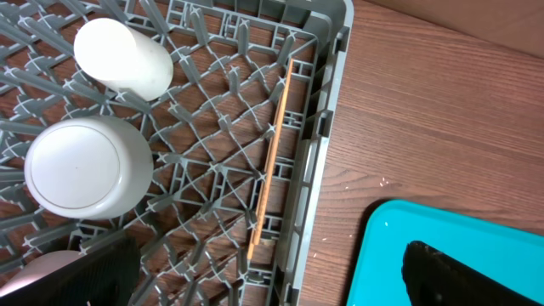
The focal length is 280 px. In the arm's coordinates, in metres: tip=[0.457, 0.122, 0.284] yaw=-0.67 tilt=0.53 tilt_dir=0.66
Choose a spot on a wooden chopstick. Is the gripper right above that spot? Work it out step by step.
Wooden chopstick: pixel (280, 110)
Where the gripper would land: (243, 191)
Gap right in the image ~ 0.043 m
Gap up in the image ~ 0.099 m
Image right, in the arm's axes = (cos(yaw), sin(yaw)) = (cos(-0.67), sin(-0.67)) = (0.784, -0.621)
Image up, in the arm's axes = (-sin(yaw), cos(yaw)) = (0.621, 0.784)
Move = gap right * image right + gap up * image up = 0.043 * (0.784, -0.621) + 0.099 * (0.621, 0.784) = (0.095, 0.051) m
Target = tip + move = (0.457, 0.122) + (0.095, 0.051) = (0.552, 0.173) m
Distance to move = sqrt(0.095**2 + 0.051**2) = 0.108 m
Lined up (within 0.02 m)? 0.108 >= 0.02, so no
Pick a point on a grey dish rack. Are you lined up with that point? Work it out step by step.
Grey dish rack: pixel (307, 25)
Where the gripper would land: (243, 191)
Gap right in the image ~ 0.080 m
Gap up in the image ~ 0.220 m
Image right, in the arm's axes = (cos(yaw), sin(yaw)) = (cos(-0.67), sin(-0.67)) = (0.784, -0.621)
Image up, in the arm's axes = (-sin(yaw), cos(yaw)) = (0.621, 0.784)
Move = gap right * image right + gap up * image up = 0.080 * (0.784, -0.621) + 0.220 * (0.621, 0.784) = (0.199, 0.123) m
Target = tip + move = (0.457, 0.122) + (0.199, 0.123) = (0.656, 0.245) m
Distance to move = sqrt(0.199**2 + 0.123**2) = 0.234 m
Lined up (within 0.02 m)? 0.234 >= 0.02, so no
